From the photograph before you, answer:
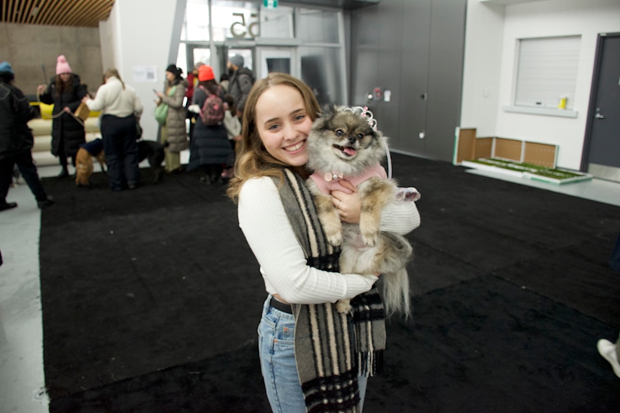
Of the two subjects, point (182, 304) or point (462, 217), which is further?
point (462, 217)

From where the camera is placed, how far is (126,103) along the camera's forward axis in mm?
6254

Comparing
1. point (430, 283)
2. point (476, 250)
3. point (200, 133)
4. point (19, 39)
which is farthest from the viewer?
point (19, 39)

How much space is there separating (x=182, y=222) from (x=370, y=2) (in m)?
7.10

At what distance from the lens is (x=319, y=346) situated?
52.1 inches

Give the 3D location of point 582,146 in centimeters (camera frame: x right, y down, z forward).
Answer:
(428, -94, 747)

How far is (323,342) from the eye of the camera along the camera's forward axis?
1331 mm

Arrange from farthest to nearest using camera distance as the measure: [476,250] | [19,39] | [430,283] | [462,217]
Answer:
[19,39] > [462,217] > [476,250] > [430,283]

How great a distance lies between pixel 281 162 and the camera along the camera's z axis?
1.36 meters

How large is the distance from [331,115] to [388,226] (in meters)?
0.38

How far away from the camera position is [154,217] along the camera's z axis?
5438 millimetres

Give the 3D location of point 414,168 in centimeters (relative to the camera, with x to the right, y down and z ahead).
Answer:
(184, -68, 840)

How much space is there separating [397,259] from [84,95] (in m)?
6.68

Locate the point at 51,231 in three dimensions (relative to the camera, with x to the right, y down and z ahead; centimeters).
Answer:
(-269, 27, 495)

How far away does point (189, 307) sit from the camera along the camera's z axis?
3.36 meters

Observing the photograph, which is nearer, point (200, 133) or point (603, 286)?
point (603, 286)

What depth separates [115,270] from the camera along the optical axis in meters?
3.99

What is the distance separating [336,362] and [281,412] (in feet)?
0.75

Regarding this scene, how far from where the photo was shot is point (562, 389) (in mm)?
2473

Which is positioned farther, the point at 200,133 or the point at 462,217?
the point at 200,133

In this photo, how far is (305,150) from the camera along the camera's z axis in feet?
4.43

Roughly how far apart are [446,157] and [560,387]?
6.89 m

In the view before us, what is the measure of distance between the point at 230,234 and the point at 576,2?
252 inches
